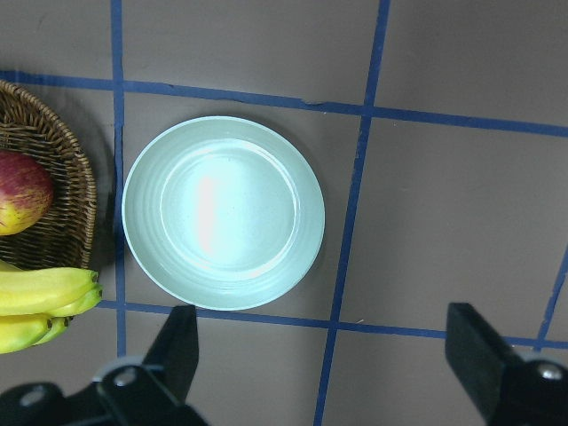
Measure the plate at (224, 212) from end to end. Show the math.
Physical size ≈ 19.7 cm
Opposite edges: (122, 213), (324, 213)
Size in pixels = 324 - 122 = 202 px
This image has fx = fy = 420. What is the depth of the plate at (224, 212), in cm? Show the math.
Distance = focal length · physical size / size in pixels = 420 · 19.7 / 202 = 41.0 cm
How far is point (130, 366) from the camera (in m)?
0.105
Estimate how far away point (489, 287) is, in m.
0.456
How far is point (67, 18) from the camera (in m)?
0.377
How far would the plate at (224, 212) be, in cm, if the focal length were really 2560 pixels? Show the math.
Distance = focal length · physical size / size in pixels = 2560 · 19.7 / 202 = 249.7 cm
